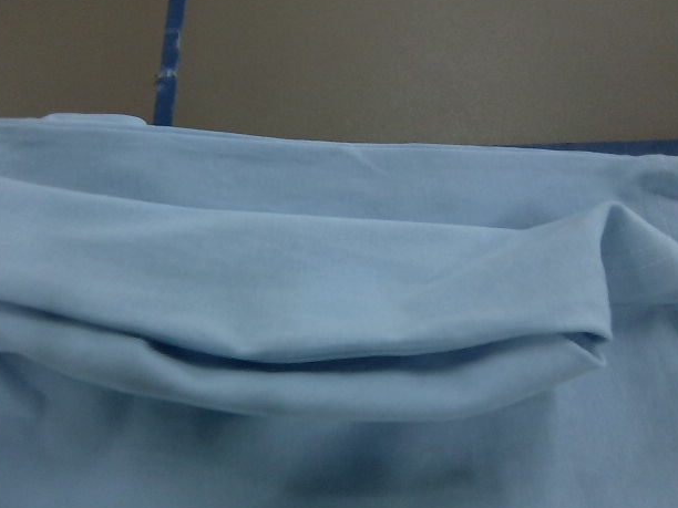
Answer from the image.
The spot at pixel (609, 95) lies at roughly 27 centimeters from the camera.
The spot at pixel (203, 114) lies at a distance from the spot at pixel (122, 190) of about 6 centimeters.
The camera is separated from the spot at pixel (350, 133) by 26 centimeters.
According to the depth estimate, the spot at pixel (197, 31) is 29 centimeters from the camera.
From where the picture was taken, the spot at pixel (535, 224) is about 23 centimeters away.
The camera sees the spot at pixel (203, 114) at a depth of 26 centimeters.
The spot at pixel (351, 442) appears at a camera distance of 19 centimeters.
